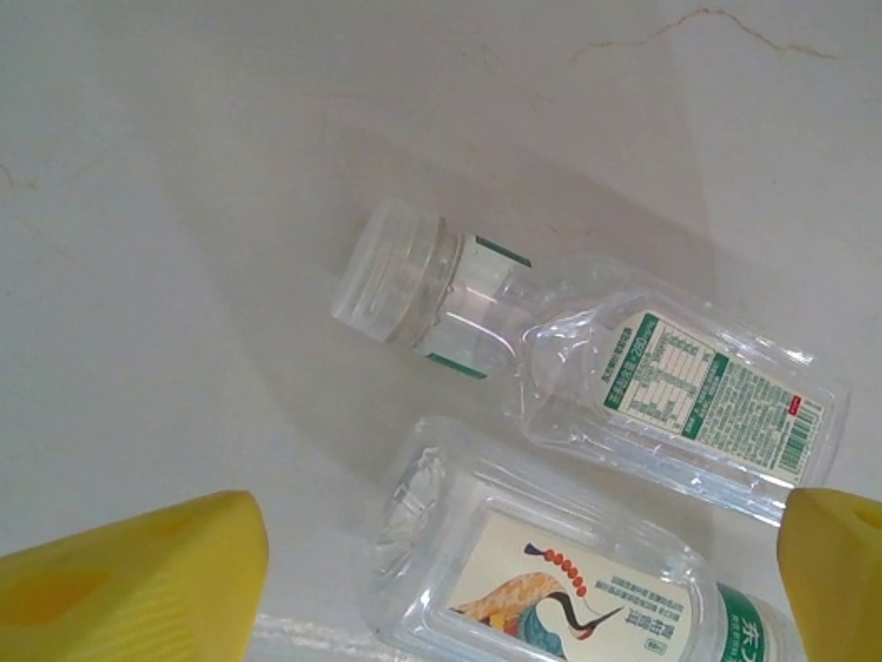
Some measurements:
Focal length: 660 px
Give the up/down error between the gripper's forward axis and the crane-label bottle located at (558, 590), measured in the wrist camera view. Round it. Down: 8 cm.
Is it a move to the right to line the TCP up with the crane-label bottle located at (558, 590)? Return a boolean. True
